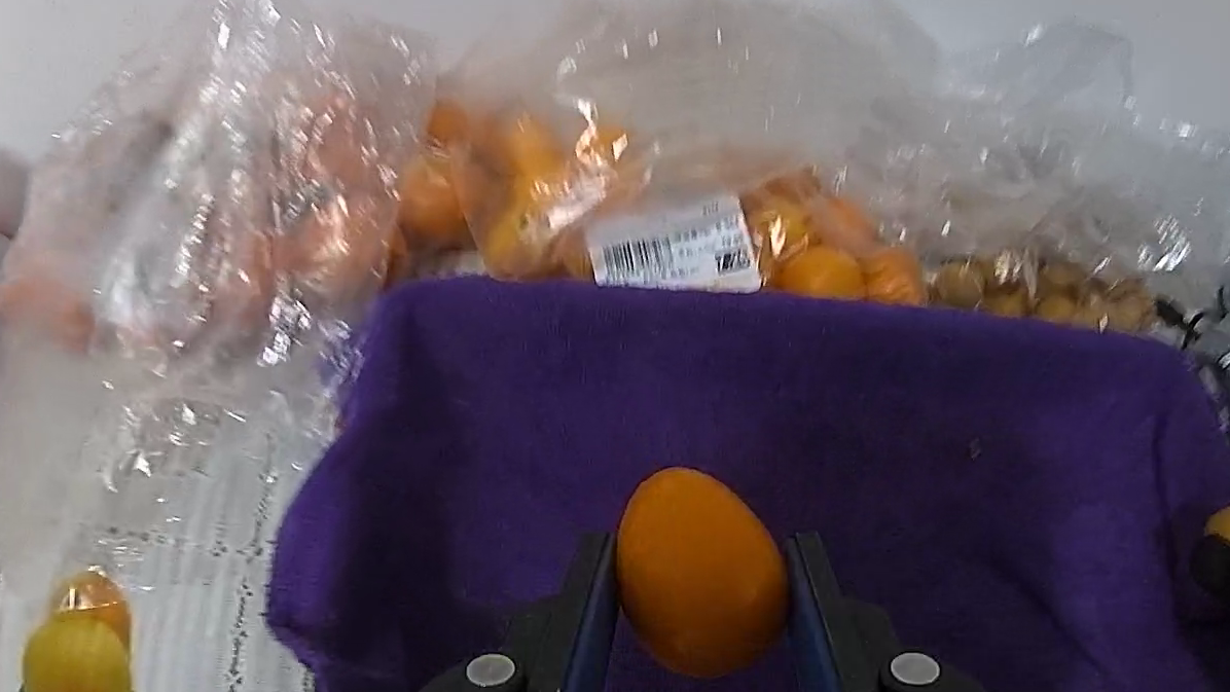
- width of the orange fruit located at (700, 569), in m? No need to be exact. Return JSON.
- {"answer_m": 0.03}
- What's the distance from my viewpoint to the orange fruit located at (700, 569), in m? No need to be exact. Return JSON.
- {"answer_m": 0.10}
- The orange fruit located at (700, 569) and the purple cloth located at (1015, 485): distance, in m? No need to be exact. Return JSON.
- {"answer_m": 0.16}
- camera to the purple cloth located at (1015, 485) distance pls
Give it in m. No need to be exact. Return JSON.
- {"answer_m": 0.21}
